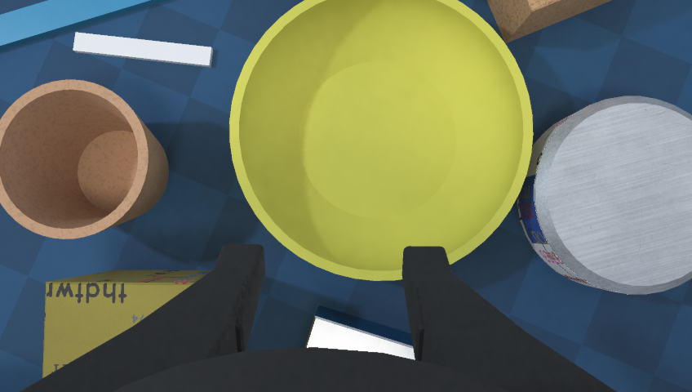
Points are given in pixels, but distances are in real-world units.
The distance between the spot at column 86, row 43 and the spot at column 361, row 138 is 141mm.
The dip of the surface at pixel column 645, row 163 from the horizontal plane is 0°.
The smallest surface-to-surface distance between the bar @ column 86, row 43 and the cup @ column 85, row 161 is 32mm.
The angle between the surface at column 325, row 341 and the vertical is 90°.
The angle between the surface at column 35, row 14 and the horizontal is 0°.
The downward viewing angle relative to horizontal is 87°.
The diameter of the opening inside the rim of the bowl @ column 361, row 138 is 121mm.
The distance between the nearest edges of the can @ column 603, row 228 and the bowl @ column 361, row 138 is 5mm.
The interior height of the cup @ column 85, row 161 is 49mm.
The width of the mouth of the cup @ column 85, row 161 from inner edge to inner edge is 55mm.
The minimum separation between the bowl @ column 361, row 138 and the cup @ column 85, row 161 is 31mm.
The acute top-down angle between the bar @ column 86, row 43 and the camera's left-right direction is 7°.
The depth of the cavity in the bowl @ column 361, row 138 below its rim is 31mm.
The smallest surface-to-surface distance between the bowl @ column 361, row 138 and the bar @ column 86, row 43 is 32mm.
